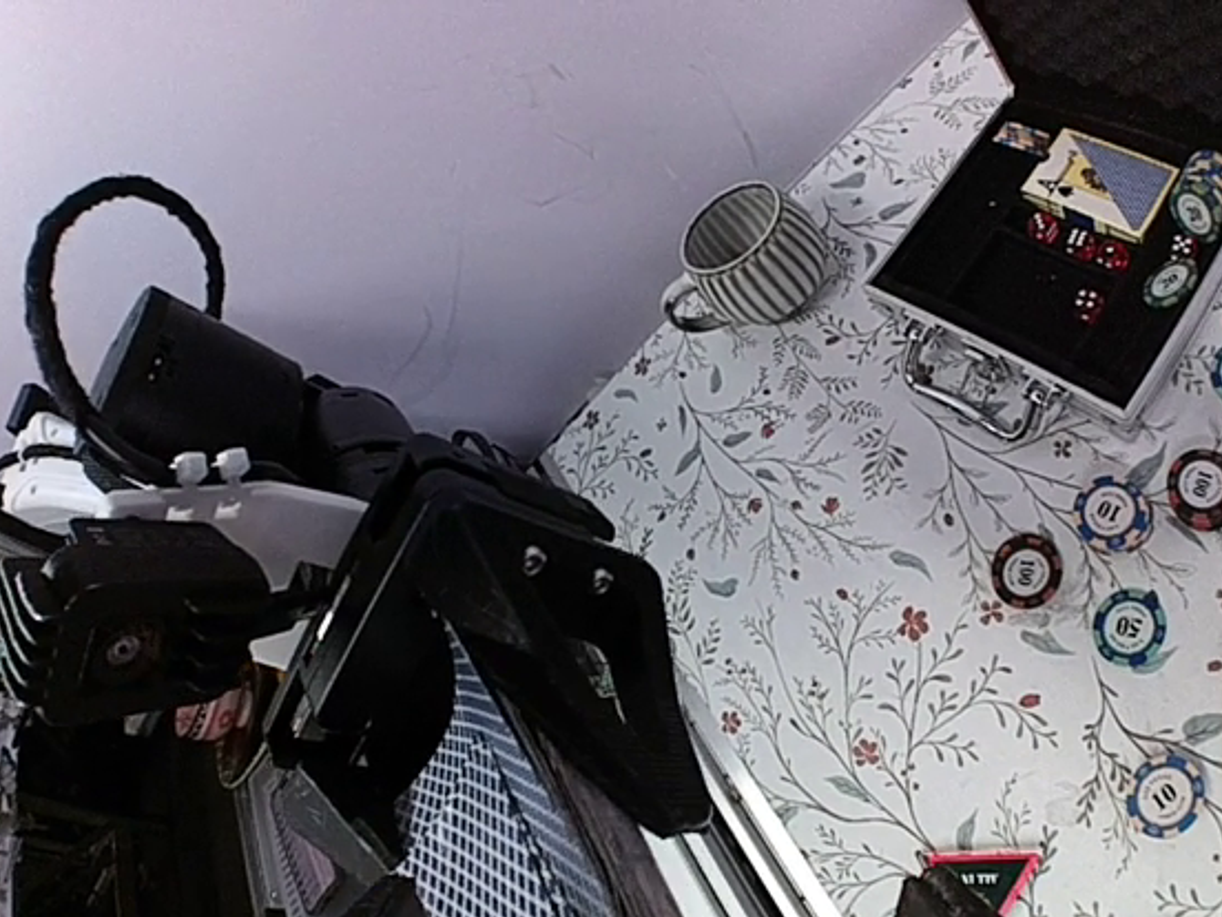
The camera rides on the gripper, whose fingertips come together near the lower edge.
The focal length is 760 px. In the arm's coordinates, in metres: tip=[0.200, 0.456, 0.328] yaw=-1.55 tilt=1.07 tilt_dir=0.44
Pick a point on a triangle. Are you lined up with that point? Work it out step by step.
Triangle: pixel (995, 876)
Where the gripper would land if lowered straight down: (1038, 867)
Gap right in the picture ≈ -0.023 m
Gap up in the picture ≈ -0.001 m
Picture right, in the arm's axes = (cos(yaw), sin(yaw)) = (cos(-1.55), sin(-1.55)) = (0.021, -1.000)
Picture up, in the arm's axes = (-sin(yaw), cos(yaw)) = (1.000, 0.021)
Move = gap right × picture right + gap up × picture up = -0.023 × (0.021, -1.000) + (-0.001) × (1.000, 0.021) = (-0.001, 0.023) m
New position = tip + move = (0.200, 0.456) + (-0.001, 0.023) = (0.199, 0.479) m
Length of the move = √((-0.001)² + 0.023²) = 0.023 m
Lined up (within 0.02 m)? 0.023 ≥ 0.02, so no
